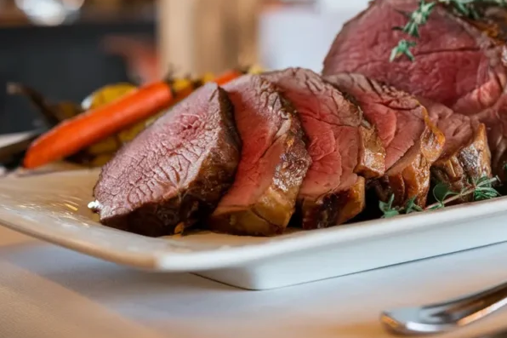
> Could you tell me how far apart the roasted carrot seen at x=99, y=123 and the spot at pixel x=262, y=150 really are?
25.5 cm
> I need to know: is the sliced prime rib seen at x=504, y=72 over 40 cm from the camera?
yes
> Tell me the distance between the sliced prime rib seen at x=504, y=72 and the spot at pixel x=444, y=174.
9.2 cm
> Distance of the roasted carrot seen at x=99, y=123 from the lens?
92.6 cm
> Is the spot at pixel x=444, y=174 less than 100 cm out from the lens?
yes
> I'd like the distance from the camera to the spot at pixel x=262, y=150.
70.7 cm
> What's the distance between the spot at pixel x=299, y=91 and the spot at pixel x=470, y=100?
11.3 cm
